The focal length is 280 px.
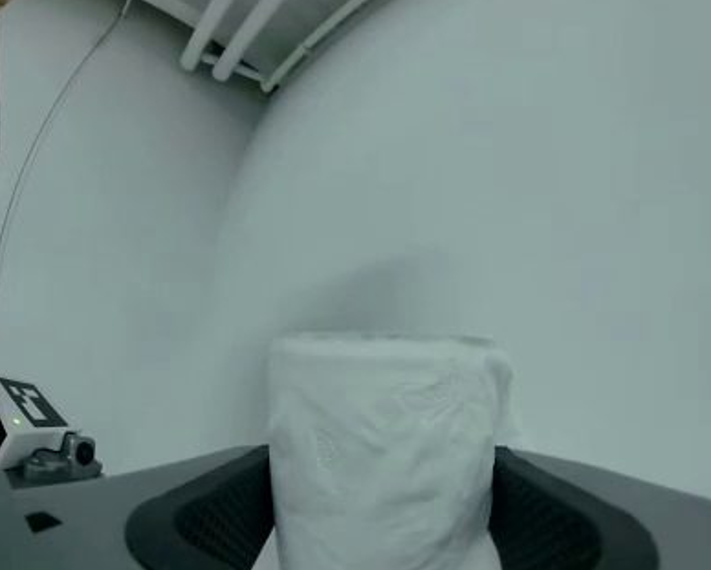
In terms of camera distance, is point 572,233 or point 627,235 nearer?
point 627,235

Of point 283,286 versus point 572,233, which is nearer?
point 572,233

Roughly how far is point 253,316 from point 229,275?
0.923 feet

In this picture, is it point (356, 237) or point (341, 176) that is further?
point (341, 176)

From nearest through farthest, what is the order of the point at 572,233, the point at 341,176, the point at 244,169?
the point at 572,233
the point at 341,176
the point at 244,169

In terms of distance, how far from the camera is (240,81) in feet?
4.417

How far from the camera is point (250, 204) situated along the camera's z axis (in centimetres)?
89.4

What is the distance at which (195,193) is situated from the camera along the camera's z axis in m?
1.110

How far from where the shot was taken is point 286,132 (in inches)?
35.23

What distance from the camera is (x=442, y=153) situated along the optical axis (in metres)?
0.338

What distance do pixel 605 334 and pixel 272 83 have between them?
159.8 centimetres

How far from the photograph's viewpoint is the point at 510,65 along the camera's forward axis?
0.988ft

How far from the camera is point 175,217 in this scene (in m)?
1.036

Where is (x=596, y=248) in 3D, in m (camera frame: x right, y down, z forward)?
(0.192, -0.033, 0.177)

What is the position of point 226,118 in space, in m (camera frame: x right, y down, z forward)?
(-0.663, -0.854, 1.262)

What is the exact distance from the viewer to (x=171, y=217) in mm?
1026

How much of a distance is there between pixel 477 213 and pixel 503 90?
0.193 metres

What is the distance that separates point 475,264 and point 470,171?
12.1cm

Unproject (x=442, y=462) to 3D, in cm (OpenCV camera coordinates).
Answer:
(2.3, 4.8, 6.4)

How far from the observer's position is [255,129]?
4.478 ft

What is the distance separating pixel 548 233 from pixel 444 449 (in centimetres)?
22.6

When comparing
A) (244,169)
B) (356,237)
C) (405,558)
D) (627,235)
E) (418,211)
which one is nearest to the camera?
(405,558)

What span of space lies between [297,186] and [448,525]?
2.211 feet
